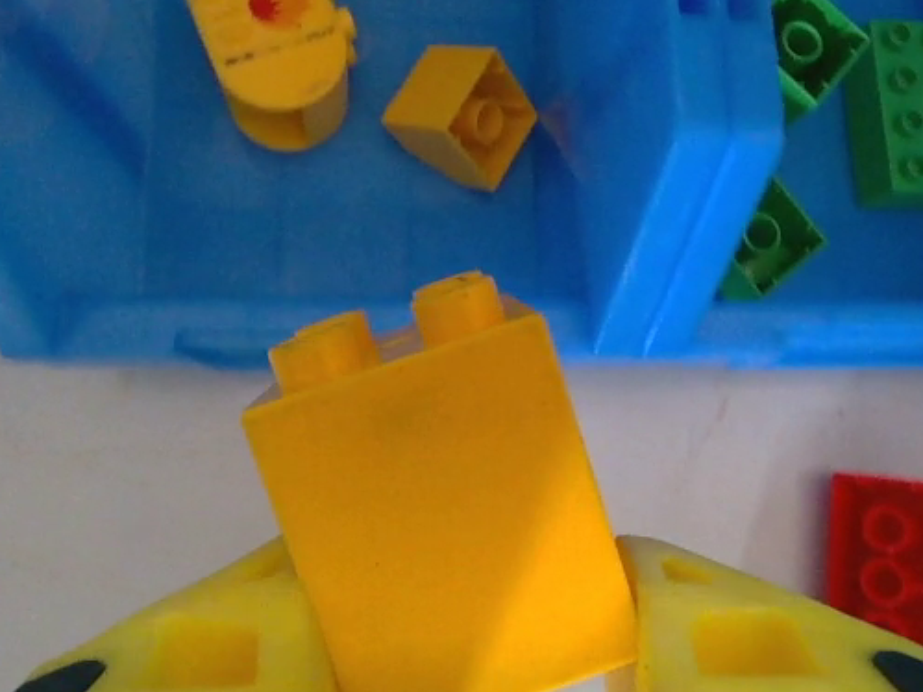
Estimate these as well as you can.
Q: Pretend the robot grabs the yellow lego at (461, 115) and brings it to the green lego at (905, 111). Does the gripper carry it left or right in the frame?
A: right
Q: In image coordinates, must the green brick at (781, 235) move up or down to reach the green lego at (905, 111)?
A: up
Q: If the yellow-orange two-stud block at (276, 34) stays put, which way does the green brick at (781, 235) go to reach it, right or left?
A: left
